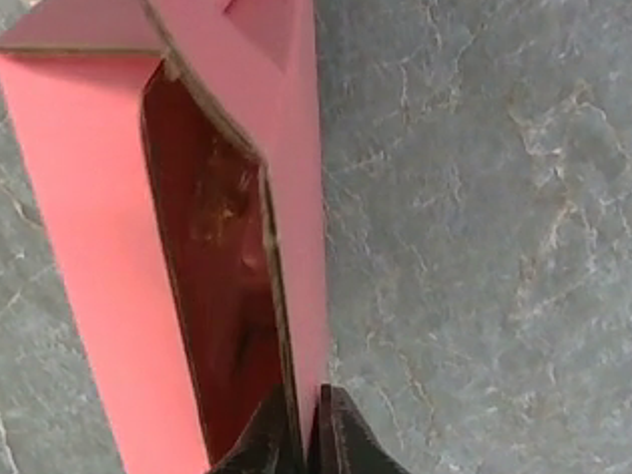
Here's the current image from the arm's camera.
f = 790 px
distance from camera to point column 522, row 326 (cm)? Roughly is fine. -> Roughly 27 cm.
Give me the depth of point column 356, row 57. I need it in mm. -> 193 mm, roughly.
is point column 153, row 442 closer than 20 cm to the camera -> yes
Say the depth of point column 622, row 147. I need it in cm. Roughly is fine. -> The depth is 23 cm.
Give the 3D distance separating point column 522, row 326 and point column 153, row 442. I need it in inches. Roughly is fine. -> About 7 in apart.
